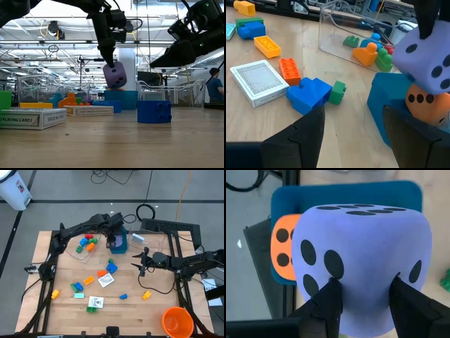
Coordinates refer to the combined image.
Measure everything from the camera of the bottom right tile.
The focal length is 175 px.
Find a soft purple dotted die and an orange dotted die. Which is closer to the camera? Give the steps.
Soft purple dotted die: pixel (363, 246), depth ~ 8.4 cm
Orange dotted die: pixel (282, 248), depth ~ 20.7 cm
Depths: 8.4 < 20.7
Closer to the camera: soft purple dotted die
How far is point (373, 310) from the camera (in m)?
0.092
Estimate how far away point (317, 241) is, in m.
0.100
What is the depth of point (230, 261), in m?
1.376
